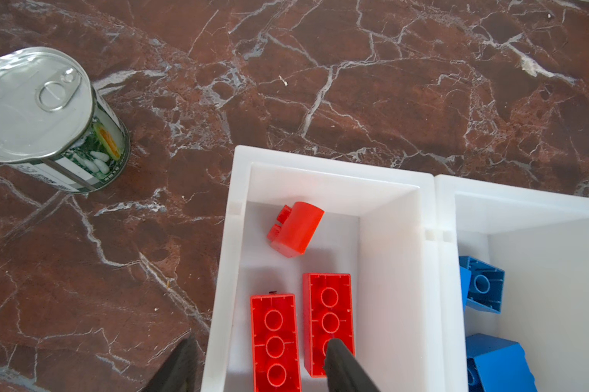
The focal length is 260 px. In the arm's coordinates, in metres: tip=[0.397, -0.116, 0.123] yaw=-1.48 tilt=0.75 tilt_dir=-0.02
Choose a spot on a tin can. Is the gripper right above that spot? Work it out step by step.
Tin can: at (39, 112)
Going straight down, the gripper lands at: (244, 319)
Offset right in the picture ≈ -0.133 m
Offset up in the picture ≈ 0.123 m
Picture right, in the arm's axes = (cos(yaw), sin(yaw)) = (cos(-1.48), sin(-1.48)) = (0.091, -0.996)
Picture up, in the arm's axes = (-sin(yaw), cos(yaw)) = (0.996, 0.091)
Move = offset right * picture right + offset up * picture up = -0.133 * (0.091, -0.996) + 0.123 * (0.996, 0.091) = (0.110, 0.144) m
New position = tip + move = (0.397, -0.116) + (0.110, 0.144) = (0.507, 0.028) m
Distance to move = sqrt(0.110^2 + 0.144^2) = 0.181 m
Lined up (within 0.02 m)? 0.181 >= 0.02, so no
